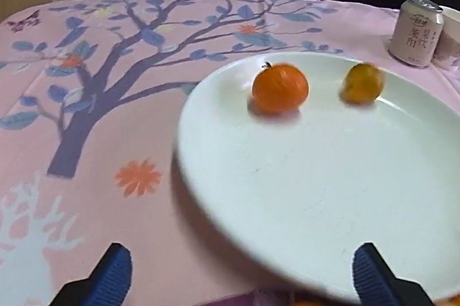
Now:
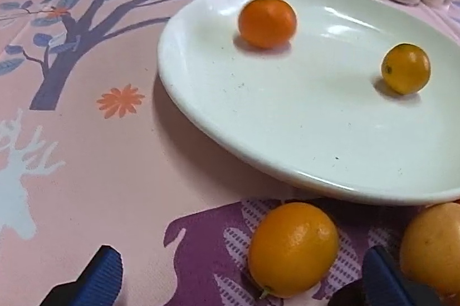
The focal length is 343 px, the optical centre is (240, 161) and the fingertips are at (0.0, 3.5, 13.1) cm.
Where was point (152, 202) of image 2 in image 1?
[171, 287]
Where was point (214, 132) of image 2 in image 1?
[228, 227]
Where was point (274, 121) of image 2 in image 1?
[286, 211]
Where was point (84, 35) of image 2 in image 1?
[100, 95]
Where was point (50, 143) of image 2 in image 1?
[70, 215]
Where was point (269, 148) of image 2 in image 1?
[281, 242]
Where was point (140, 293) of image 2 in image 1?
out of view
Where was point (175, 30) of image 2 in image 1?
[191, 106]
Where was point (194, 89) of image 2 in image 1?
[210, 175]
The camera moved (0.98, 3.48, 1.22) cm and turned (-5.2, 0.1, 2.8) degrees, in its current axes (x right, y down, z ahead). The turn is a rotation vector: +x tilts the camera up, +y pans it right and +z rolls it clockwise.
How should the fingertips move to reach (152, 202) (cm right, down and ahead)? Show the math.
Match in image 1: (171, 287)
Lens distortion: too large to triangulate
Estimated depth: about 17.1 cm
Right of the camera = (x - centre x) * depth / focal length = (152 - 240) * 17.1 / 343 = -4.4 cm
Down from the camera = (y - centre y) * depth / focal length = (202 - 161) * 17.1 / 343 = 2.0 cm
Offset = (right, down, depth) - fingertips = (-4.4, 2.0, 17.1) - (0.0, 3.5, 13.1) = (-4.4, -1.5, 4.0) cm
Is that point where the fingertips would close? no
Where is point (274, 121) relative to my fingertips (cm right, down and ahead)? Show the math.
Match in image 1: (286, 211)
Lens distortion: small
With the camera's turn undone = (286, 211) rotated by (5.2, -0.1, -2.8) degrees = (287, 177)
Shift in y = 177 - 121 = 56 px
Pixels from centre = 177 - 161 = 16 px
Depth = (focal length * move down - pixels from centre * move ahead) / shift = (343 * 3.48 - 16 * 1.22) / 56 = (1193.64 - 19.52) / 56 = 1174.12 / 56 = 21.0 cm
Right of the camera = (x - centre x) * depth / focal length = (274 - 240) * 21.0 / 343 = 2.1 cm
Down from the camera = (y - centre y) * depth / focal length = (121 - 161) * 21.0 / 343 = -2.4 cm
Offset = (right, down, depth) - fingertips = (2.1, -2.4, 21.0) - (0.0, 3.5, 13.1) = (2.1, -5.9, 7.9) cm
Is that point where the fingertips would close? no
